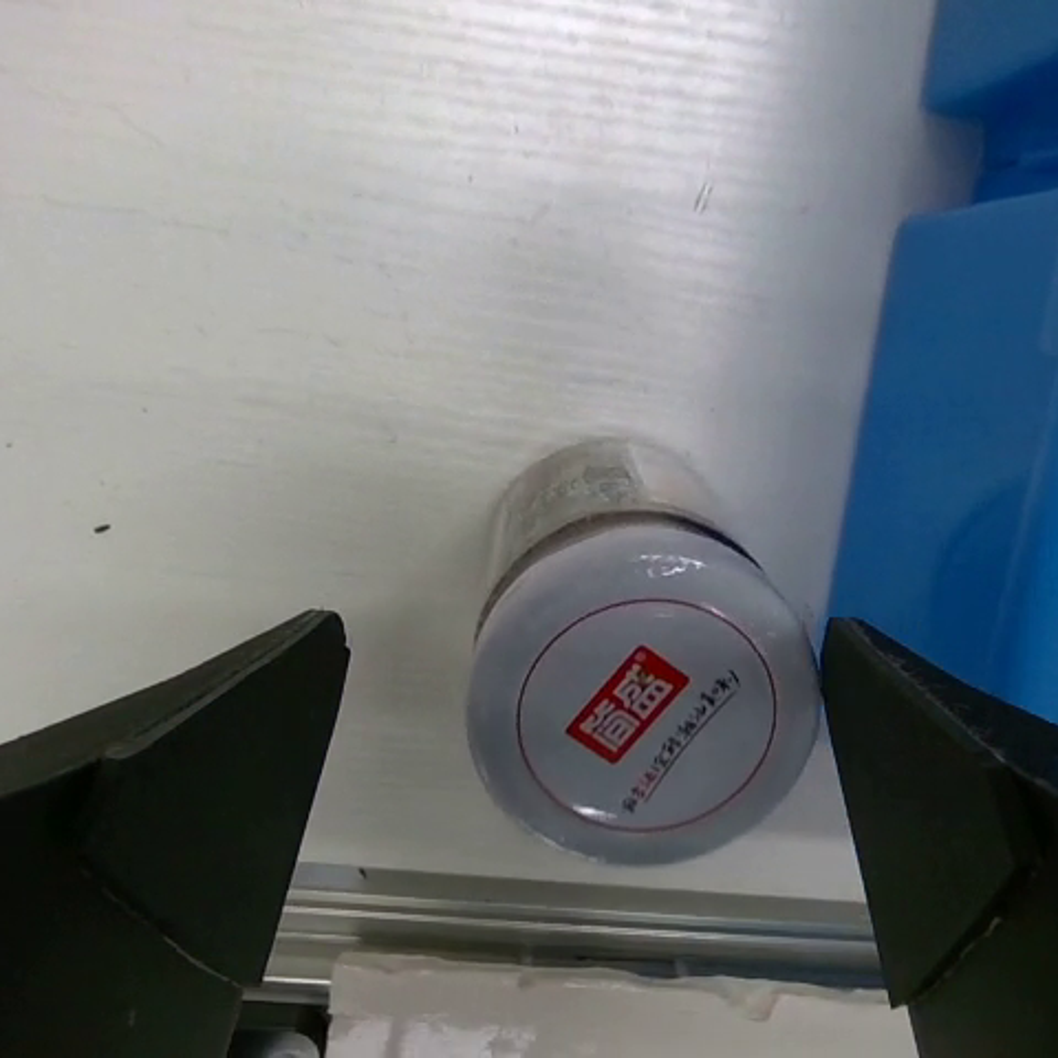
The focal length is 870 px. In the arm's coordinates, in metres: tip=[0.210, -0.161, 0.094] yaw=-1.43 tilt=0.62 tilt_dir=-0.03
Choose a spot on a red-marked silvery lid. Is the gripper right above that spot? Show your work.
Red-marked silvery lid: pixel (642, 704)
Going straight down, the gripper lands at: (578, 634)
Error right in the picture ≈ 0.010 m
Error up in the picture ≈ -0.009 m
Picture right, in the arm's axes = (cos(yaw), sin(yaw)) = (cos(-1.43), sin(-1.43)) = (0.140, -0.990)
Picture up, in the arm's axes = (-sin(yaw), cos(yaw)) = (0.990, 0.140)
Move = error right * picture right + error up * picture up = 0.010 * (0.140, -0.990) + (-0.009) * (0.990, 0.140) = (-0.008, -0.011) m
New position = tip + move = (0.210, -0.161) + (-0.008, -0.011) = (0.202, -0.172) m
Length of the move = sqrt((-0.008)^2 + (-0.011)^2) = 0.014 m
Lined up (within 0.02 m)? 0.014 < 0.02, so yes
